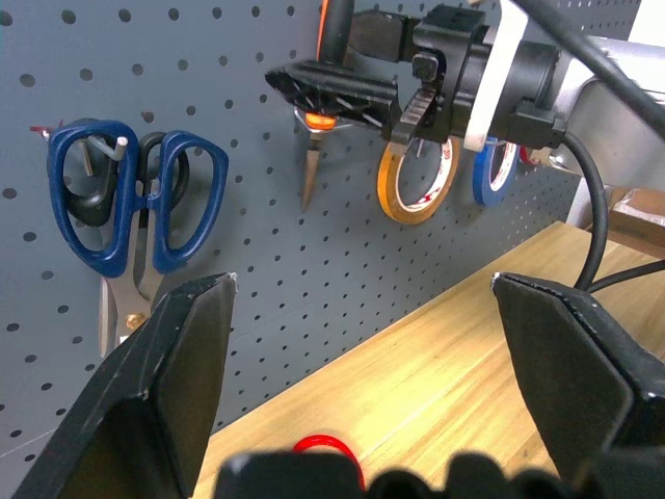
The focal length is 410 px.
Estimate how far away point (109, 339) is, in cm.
23.5
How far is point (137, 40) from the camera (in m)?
0.201
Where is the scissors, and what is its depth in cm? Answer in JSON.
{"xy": [135, 238], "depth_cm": 20.6}
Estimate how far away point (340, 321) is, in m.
0.401
